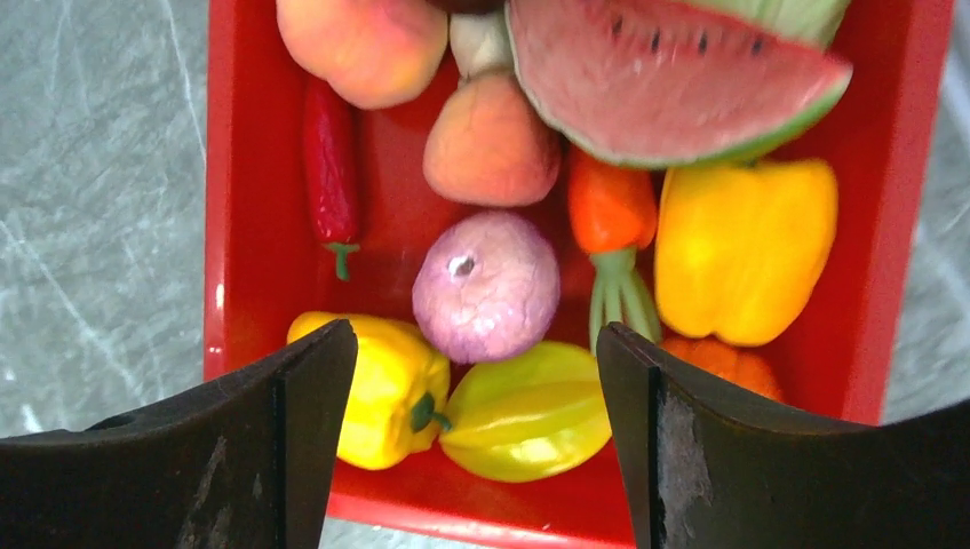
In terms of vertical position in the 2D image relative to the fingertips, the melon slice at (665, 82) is further up.
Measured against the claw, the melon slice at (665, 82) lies right.
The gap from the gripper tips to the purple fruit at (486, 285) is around 7.6 centimetres.
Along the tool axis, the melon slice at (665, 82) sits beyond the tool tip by 7.6 centimetres.
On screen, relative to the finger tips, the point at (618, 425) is lower.
